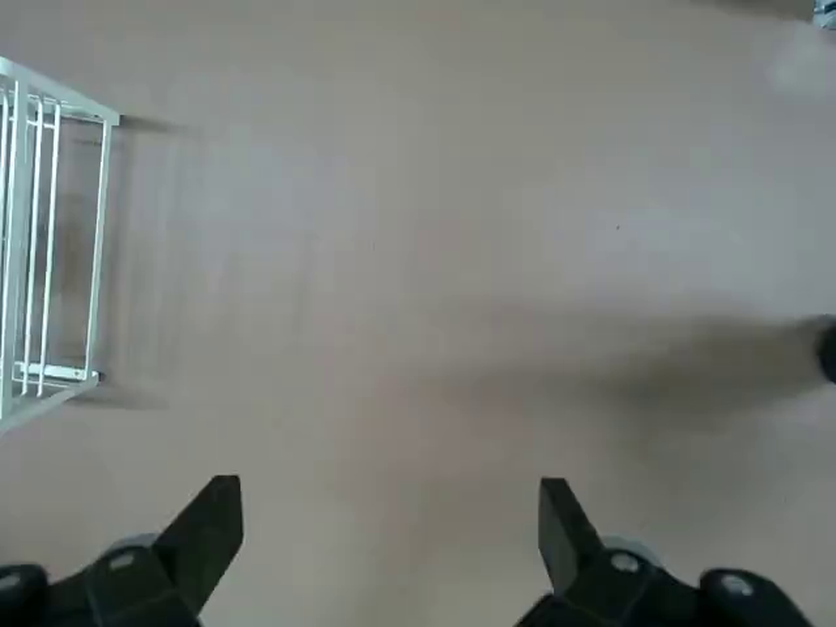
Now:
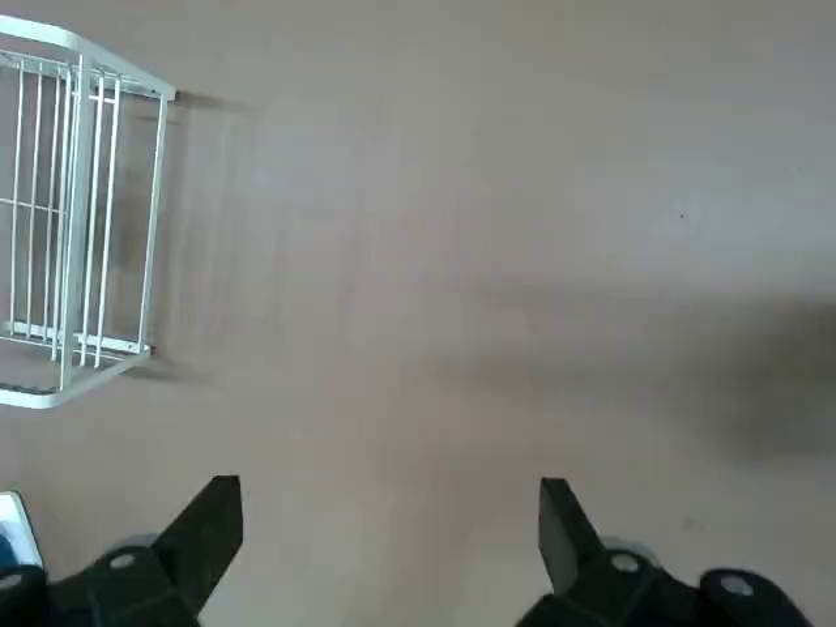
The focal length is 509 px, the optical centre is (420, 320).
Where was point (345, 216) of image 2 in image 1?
[295, 235]
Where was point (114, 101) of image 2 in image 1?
[54, 126]
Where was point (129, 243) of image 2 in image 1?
[74, 268]
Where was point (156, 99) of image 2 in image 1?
[98, 124]
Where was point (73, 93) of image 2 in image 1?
[11, 118]
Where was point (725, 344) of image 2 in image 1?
[663, 347]
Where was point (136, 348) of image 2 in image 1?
[83, 374]
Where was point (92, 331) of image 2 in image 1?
[34, 359]
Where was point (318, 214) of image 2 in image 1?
[267, 235]
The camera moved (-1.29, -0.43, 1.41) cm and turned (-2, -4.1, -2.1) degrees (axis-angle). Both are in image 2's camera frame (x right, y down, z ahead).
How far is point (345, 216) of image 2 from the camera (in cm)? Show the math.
Same point in image 1: (295, 235)
Lens distortion: small
Corrected for the turn = (295, 235) rotated by (2, 4.1, 2.1) degrees = (336, 214)
Parallax in x = 336 - 345 = -9 px, too small to triangulate
Estimated depth ≈ 58.8 cm
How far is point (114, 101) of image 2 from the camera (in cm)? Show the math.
Same point in image 1: (54, 126)
Lens distortion: small
Corrected for the turn = (54, 126) rotated by (2, 4.1, 2.1) degrees = (109, 103)
Parallax in x = 109 - 114 = -5 px, too small to triangulate
Estimated depth ≈ 55.7 cm
